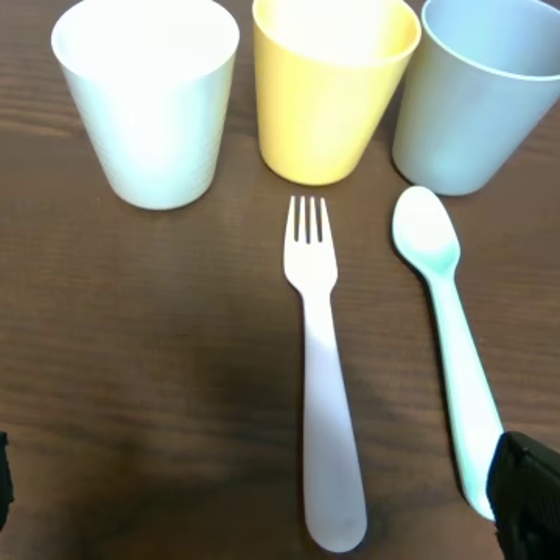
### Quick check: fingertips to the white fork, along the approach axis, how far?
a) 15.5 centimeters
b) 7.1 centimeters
b

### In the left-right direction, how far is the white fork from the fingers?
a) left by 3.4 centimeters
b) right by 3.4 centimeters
b

